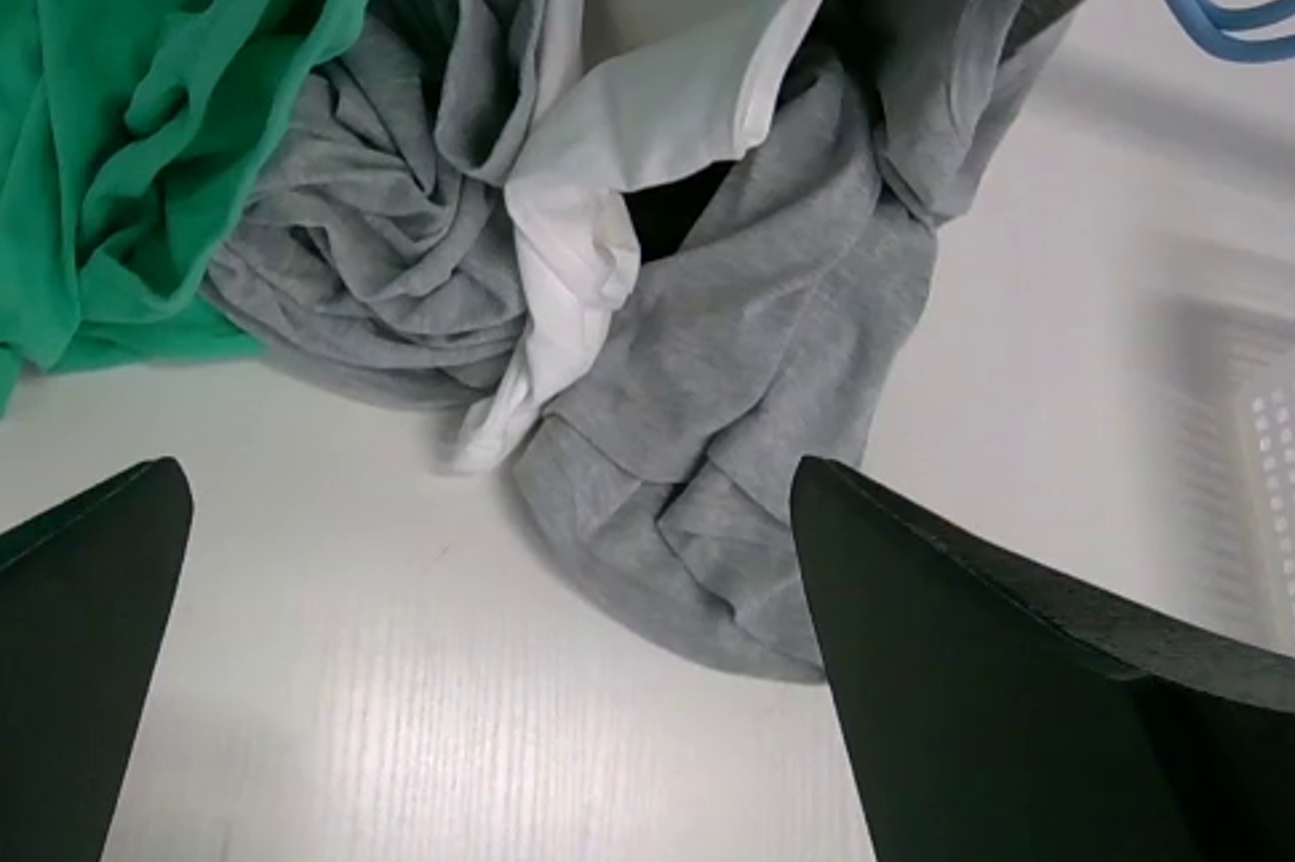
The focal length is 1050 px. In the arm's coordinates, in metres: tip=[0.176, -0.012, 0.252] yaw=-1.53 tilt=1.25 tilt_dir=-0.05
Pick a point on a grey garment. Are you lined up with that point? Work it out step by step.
Grey garment: at (754, 342)
Going straight down, the gripper lands at: (300, 641)
Error right in the picture: about 0.161 m
Error up in the picture: about 0.112 m
Picture right, in the arm's axes = (cos(yaw), sin(yaw)) = (cos(-1.53), sin(-1.53)) = (0.041, -0.999)
Picture up, in the arm's axes = (-sin(yaw), cos(yaw)) = (0.999, 0.041)
Move = error right * picture right + error up * picture up = 0.161 * (0.041, -0.999) + 0.112 * (0.999, 0.041) = (0.118, -0.156) m
Target = tip + move = (0.176, -0.012) + (0.118, -0.156) = (0.294, -0.168) m
Distance to move = sqrt(0.118^2 + (-0.156)^2) = 0.196 m
Lined up (within 0.02 m)? 0.196 >= 0.02, so no
